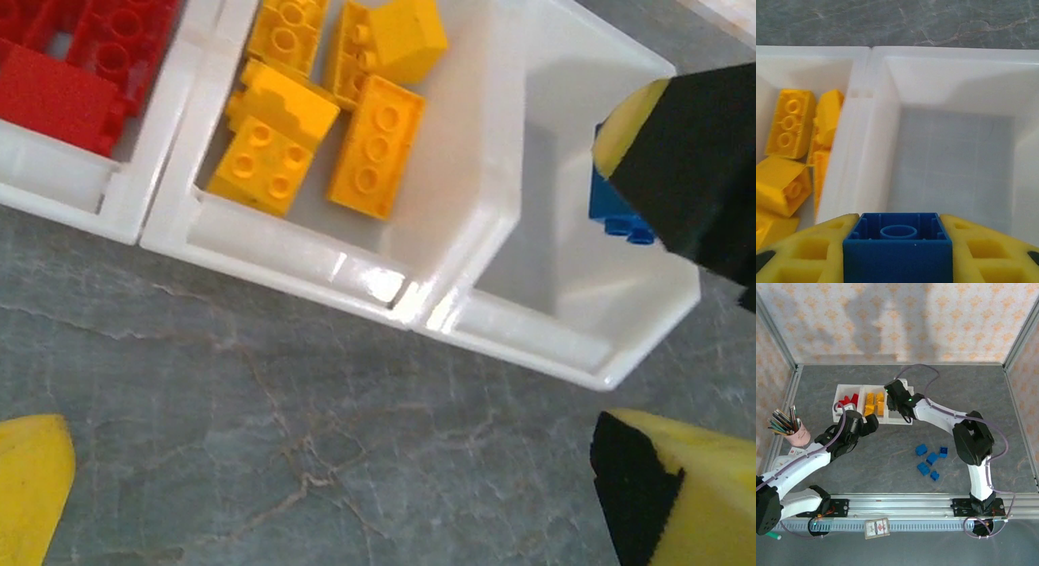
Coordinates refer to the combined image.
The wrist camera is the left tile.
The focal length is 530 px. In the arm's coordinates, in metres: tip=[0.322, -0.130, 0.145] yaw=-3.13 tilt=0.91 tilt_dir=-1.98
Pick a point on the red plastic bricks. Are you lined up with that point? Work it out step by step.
Red plastic bricks: at (45, 13)
Spot straight below the gripper: (174, 440)
Error right in the image ≈ -0.070 m
Error up in the image ≈ 0.160 m
Image right, in the arm's axes = (cos(yaw), sin(yaw)) = (cos(-3.13), sin(-3.13)) = (-1.000, -0.012)
Image up, in the arm's axes = (-sin(yaw), cos(yaw)) = (0.012, -1.000)
Move = error right × image right + error up × image up = -0.070 × (-1.000, -0.012) + 0.160 × (0.012, -1.000) = (0.072, -0.159) m
New position = tip + move = (0.322, -0.130) + (0.072, -0.159) = (0.394, -0.289) m
Length of the move = √(0.072² + (-0.159)²) = 0.175 m
Lined up (within 0.02 m)? 0.175 ≥ 0.02, so no
